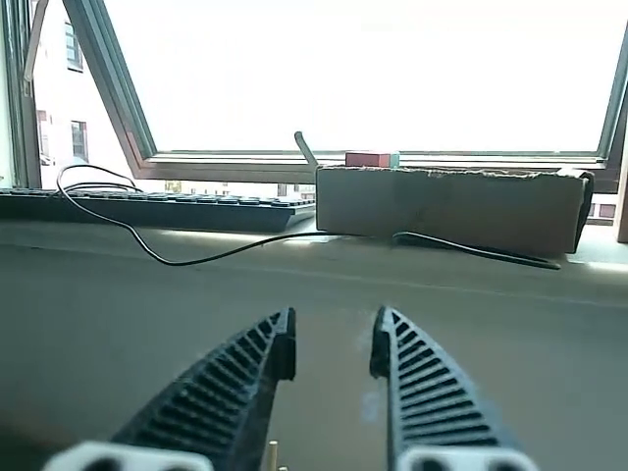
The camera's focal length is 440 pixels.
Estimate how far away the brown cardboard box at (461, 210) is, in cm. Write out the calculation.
Actual span ≈ 17.5 cm
Edges: (317, 208), (586, 213)
Span in pixels = √((586 − 317)² + (213 − 208)²) = 269 px
Distance = focal length × actual span / span in pixels = 440 × 17.5 / 269 = 28.6 cm
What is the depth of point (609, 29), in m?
0.519
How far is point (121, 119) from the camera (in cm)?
75.8
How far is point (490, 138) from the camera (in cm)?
63.7
